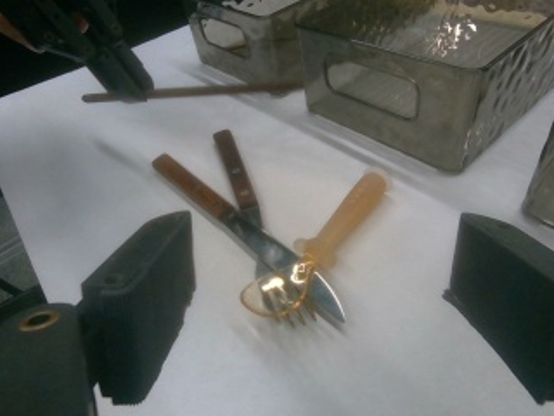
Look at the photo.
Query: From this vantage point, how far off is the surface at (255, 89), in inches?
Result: 14.8 inches.
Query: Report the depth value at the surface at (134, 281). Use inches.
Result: 2.6 inches.
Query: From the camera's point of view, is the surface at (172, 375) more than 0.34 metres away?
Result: No.
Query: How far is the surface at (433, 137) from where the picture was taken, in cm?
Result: 24.5 centimetres.
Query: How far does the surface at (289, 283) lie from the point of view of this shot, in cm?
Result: 20.5 centimetres.
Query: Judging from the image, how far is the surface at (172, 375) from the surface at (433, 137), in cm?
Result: 21.1 centimetres.
